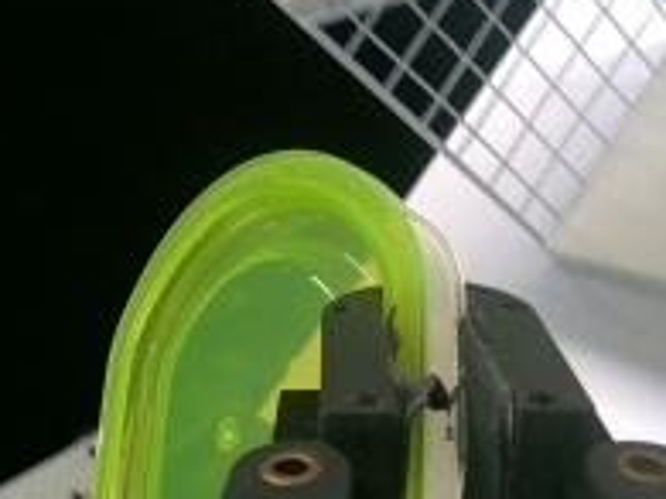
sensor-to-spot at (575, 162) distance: 44.6 cm
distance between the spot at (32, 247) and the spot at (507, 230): 83.9 cm
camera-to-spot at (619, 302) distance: 35.6 cm
